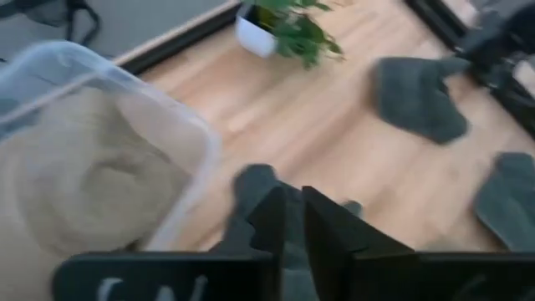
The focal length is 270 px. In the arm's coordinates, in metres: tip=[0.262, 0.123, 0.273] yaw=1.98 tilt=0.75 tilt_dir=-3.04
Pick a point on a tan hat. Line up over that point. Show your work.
Tan hat: at (93, 188)
Going straight down, the gripper lands at: (221, 238)
Error right in the image ≈ -0.123 m
Error up in the image ≈ 0.030 m
Image right, in the arm's axes = (cos(yaw), sin(yaw)) = (cos(1.98), sin(1.98)) = (-0.398, 0.917)
Image up, in the arm's axes = (-sin(yaw), cos(yaw)) = (-0.917, -0.398)
Move = error right × image right + error up × image up = -0.123 × (-0.398, 0.917) + 0.030 × (-0.917, -0.398) = (0.021, -0.125) m
New position = tip + move = (0.262, 0.123) + (0.021, -0.125) = (0.283, -0.002) m
Distance to move = √(0.021² + (-0.125)²) = 0.127 m
Lined up to begin with (within 0.02 m)? 0.127 ≥ 0.02, so no
